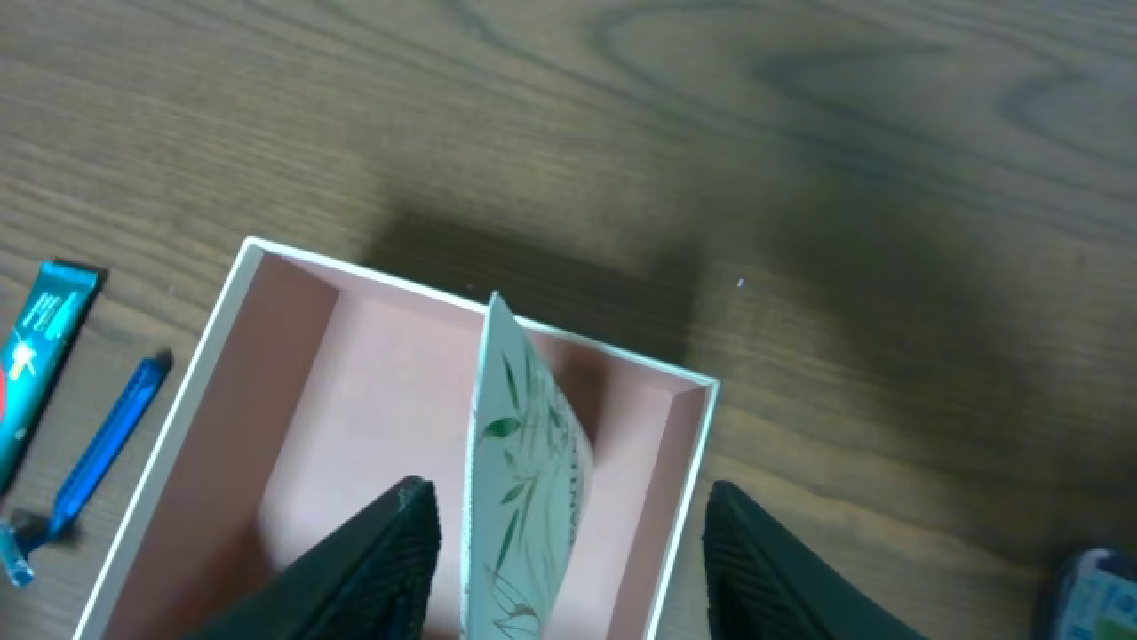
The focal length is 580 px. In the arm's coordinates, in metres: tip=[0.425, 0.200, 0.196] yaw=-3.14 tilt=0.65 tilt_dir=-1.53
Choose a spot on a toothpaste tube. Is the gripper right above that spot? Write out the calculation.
Toothpaste tube: pixel (68, 283)
Going straight down, the gripper lands at: (576, 476)
Offset right in the picture ≈ -0.274 m
Offset up in the picture ≈ 0.096 m
Picture right, in the arm's axes = (cos(yaw), sin(yaw)) = (cos(-3.14), sin(-3.14)) = (-1.000, -0.002)
Picture up, in the arm's axes = (-sin(yaw), cos(yaw)) = (0.002, -1.000)
Move = offset right * picture right + offset up * picture up = -0.274 * (-1.000, -0.002) + 0.096 * (0.002, -1.000) = (0.274, -0.095) m
Goal = tip + move = (0.425, 0.200) + (0.274, -0.095) = (0.699, 0.105) m
Distance to move = sqrt(0.274^2 + (-0.095)^2) = 0.290 m
Lined up (within 0.02 m)? 0.290 >= 0.02, so no
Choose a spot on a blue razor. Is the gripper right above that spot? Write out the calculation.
Blue razor: pixel (32, 530)
Going straight down, the gripper lands at: (576, 476)
Offset right in the picture ≈ -0.277 m
Offset up in the picture ≈ -0.031 m
Picture right, in the arm's axes = (cos(yaw), sin(yaw)) = (cos(-3.14), sin(-3.14)) = (-1.000, -0.002)
Picture up, in the arm's axes = (-sin(yaw), cos(yaw)) = (0.002, -1.000)
Move = offset right * picture right + offset up * picture up = -0.277 * (-1.000, -0.002) + (-0.031) * (0.002, -1.000) = (0.277, 0.032) m
Goal = tip + move = (0.425, 0.200) + (0.277, 0.032) = (0.702, 0.232) m
Distance to move = sqrt(0.277^2 + 0.032^2) = 0.279 m
Lined up (within 0.02 m)? 0.279 >= 0.02, so no
